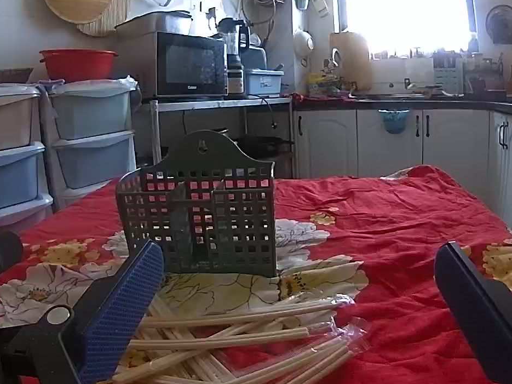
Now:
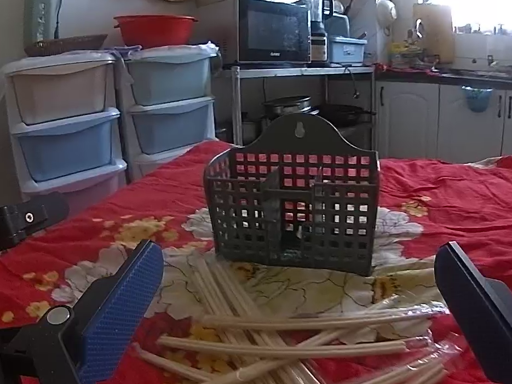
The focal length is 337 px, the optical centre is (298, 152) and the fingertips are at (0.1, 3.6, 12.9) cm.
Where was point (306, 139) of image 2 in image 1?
[207, 154]
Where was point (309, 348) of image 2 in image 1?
[217, 339]
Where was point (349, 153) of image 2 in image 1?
[248, 165]
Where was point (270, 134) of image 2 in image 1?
[175, 152]
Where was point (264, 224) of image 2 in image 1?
[174, 235]
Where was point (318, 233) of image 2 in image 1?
[223, 239]
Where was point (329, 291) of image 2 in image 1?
[237, 292]
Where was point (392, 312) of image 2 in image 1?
[297, 306]
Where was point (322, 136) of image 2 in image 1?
[223, 151]
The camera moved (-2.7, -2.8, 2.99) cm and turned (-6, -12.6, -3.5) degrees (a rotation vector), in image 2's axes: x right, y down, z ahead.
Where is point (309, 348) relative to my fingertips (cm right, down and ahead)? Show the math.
Same point in image 1: (217, 339)
Lens distortion: noticeable, but triangulation still works here
Corrected for the turn = (217, 339) rotated by (6, 12.6, 3.5) degrees = (285, 288)
Parallax in y = 288 − 348 = -60 px
Pixels from centre = 288 − 152 = 136 px
Depth = (focal length × move down − pixels from centre × move ahead) / parallax = (337 × (-2.8) − 136 × 2.99) / (-60) = (-943.6 − 406.64) / (-60) = -1350.24 / (-60) = 22.5 cm
Right of the camera ≈ 0.8 cm
Down from the camera ≈ 14.9 cm
From the fingertips = (right, down, depth) − fingertips = (0.8, 14.9, 22.5) − (0.1, 3.6, 12.9) = (0.7, 11.3, 9.6) cm
Between the fingers? no
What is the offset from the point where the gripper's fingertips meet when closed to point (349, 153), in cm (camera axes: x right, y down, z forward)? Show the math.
Same point in image 1: (248, 165)
Lens distortion: small
Corrected for the turn = (248, 165) rotated by (6, 12.6, 3.5) degrees = (323, 129)
Parallax in x = 323 − 349 = -26 px
Pixels from centre = 323 − 298 = 25 px
Depth = (focal length × move right − pixels from centre × move ahead) / parallax = (337 × (-2.7) − 25 × 2.99) / (-26) = (-909.9 − 74.75) / (-26) = -984.65 / (-26) = 37.9 cm
Right of the camera = (x − centre x) × depth / focal length = (349 − 298) × 37.9 / 337 = 5.7 cm
Down from the camera = (y − centre y) × depth / focal length = (153 − 152) × 37.9 / 337 = 0.1 cm
From the fingertips = (right, down, depth) − fingertips = (5.7, 0.1, 37.9) − (0.1, 3.6, 12.9) = (5.6, -3.5, 25.0) cm
Between the fingers? no
